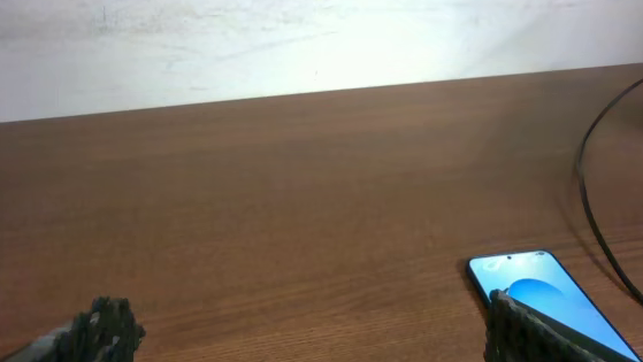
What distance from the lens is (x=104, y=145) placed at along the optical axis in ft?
1.598

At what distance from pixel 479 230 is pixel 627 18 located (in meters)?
0.596

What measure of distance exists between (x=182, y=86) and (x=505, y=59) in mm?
548

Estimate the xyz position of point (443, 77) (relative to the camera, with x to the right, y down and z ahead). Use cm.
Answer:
(21.2, -18.0, 65.5)

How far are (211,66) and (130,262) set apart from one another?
343mm

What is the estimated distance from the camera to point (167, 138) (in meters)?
0.500

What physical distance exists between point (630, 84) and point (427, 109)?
0.374 m

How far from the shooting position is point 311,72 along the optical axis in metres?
0.602

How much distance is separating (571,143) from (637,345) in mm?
296

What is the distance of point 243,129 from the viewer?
52.0cm

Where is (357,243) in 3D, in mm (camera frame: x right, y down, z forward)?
(32, 57, 341)

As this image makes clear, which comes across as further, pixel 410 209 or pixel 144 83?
pixel 144 83

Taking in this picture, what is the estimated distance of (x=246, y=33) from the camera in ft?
1.794

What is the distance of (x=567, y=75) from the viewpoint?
0.674m

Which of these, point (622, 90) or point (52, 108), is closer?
point (52, 108)

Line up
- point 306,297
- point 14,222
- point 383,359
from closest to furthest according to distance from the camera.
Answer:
1. point 383,359
2. point 306,297
3. point 14,222

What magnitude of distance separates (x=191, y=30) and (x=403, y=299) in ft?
1.512

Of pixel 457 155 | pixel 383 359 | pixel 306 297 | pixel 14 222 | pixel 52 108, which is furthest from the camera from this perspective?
pixel 52 108

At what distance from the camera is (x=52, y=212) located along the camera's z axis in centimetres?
37.8

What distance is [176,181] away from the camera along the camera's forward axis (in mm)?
421

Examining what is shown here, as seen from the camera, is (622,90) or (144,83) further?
(622,90)

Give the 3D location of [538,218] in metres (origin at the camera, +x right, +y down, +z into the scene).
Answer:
(0.211, 0.037, 0.365)

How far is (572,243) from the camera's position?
1.112 feet
